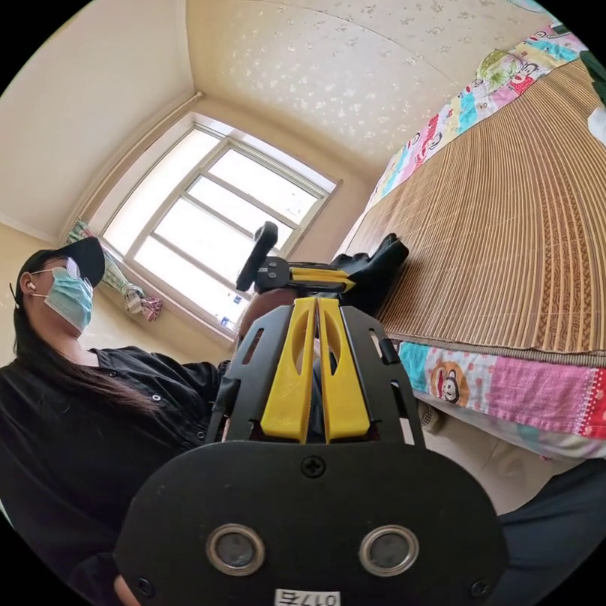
How far does the spot at pixel (166, 303) lie from the point of view of this shot? Answer in metres. Answer: approximately 1.64 metres
Checking: how far is the spot at pixel (274, 219) from my camera right now? Answer in metres. Answer: approximately 1.94 metres
Work out how far the spot at pixel (261, 153) is from the spot at pixel (304, 165). Answer in metres. Answer: approximately 0.54 metres
